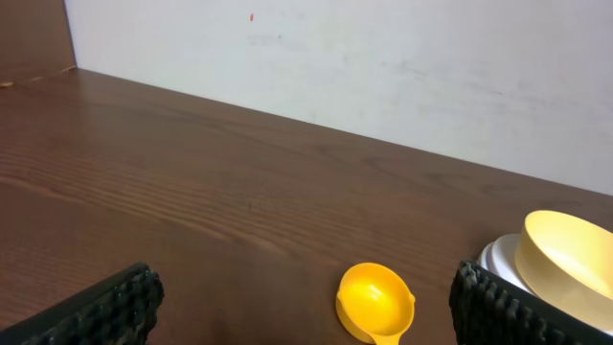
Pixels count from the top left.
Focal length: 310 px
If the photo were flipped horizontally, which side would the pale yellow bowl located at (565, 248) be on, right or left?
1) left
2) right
1)
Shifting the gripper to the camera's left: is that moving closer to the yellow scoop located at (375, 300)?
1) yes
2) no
2)
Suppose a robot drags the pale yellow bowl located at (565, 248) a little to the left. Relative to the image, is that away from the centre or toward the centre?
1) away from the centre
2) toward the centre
2)
